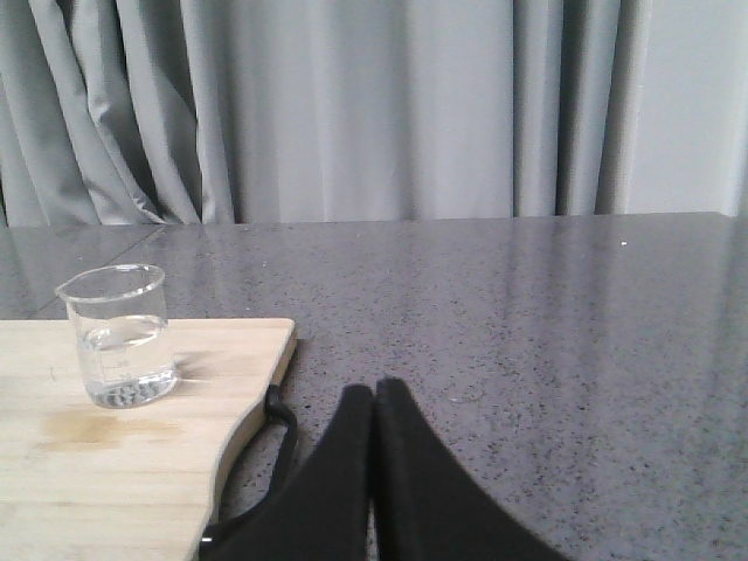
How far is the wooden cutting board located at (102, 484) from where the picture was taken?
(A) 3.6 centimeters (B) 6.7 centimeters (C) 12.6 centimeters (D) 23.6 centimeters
D
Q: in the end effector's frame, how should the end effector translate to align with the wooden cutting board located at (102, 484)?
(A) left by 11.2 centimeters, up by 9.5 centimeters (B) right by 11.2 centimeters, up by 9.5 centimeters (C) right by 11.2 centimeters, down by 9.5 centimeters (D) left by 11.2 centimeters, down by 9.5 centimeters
D
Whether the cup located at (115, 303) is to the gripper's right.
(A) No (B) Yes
A
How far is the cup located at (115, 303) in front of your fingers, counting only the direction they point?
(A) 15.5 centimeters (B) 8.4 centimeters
A
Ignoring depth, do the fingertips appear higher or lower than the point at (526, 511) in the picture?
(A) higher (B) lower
A
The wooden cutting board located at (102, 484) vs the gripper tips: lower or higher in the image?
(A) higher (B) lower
B
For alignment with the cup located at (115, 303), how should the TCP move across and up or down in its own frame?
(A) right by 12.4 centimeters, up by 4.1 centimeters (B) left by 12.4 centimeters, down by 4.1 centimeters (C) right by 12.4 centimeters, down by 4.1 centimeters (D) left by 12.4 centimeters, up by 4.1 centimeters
B
